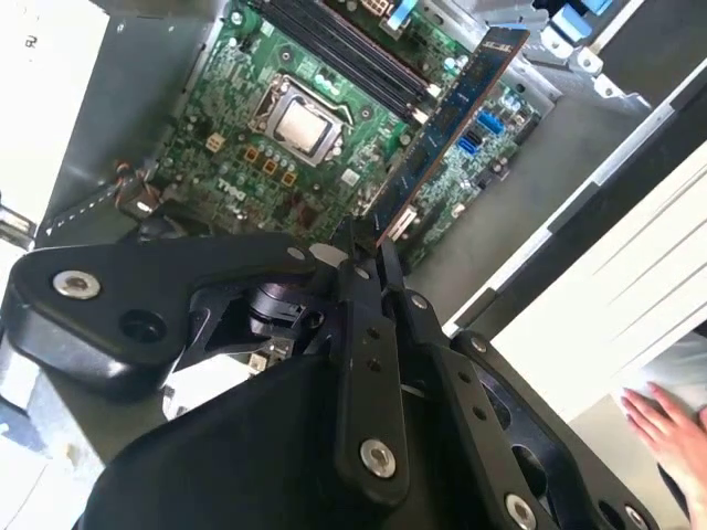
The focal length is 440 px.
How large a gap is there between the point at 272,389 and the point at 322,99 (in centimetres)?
31.1

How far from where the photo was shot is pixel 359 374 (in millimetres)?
77

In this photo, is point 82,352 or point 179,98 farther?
point 179,98

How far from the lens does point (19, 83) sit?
217 millimetres

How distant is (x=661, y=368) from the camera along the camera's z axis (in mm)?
772

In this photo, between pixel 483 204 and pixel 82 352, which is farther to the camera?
pixel 483 204

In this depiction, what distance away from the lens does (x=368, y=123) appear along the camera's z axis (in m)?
0.357

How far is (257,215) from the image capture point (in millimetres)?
400

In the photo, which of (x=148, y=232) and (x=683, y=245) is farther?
(x=683, y=245)

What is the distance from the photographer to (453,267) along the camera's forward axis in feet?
1.161

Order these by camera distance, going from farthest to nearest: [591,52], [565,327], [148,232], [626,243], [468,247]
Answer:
1. [565,327]
2. [626,243]
3. [468,247]
4. [148,232]
5. [591,52]

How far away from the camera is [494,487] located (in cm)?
6.4

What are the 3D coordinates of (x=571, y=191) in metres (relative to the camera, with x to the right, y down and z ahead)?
(0.130, -0.043, 0.258)

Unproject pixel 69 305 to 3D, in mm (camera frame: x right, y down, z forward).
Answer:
(-42, 6, 65)

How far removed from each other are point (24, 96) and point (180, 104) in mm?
149

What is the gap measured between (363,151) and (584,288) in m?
0.264

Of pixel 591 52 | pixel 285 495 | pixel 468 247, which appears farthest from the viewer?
pixel 468 247

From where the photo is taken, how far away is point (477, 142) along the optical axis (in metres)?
0.354

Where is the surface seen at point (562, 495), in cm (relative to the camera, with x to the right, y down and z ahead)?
(4.0, 4.4, 8.3)

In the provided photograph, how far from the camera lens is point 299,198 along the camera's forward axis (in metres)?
0.386

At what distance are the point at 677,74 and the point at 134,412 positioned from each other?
260 millimetres

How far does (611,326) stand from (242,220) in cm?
40.1

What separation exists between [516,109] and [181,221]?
0.893 ft
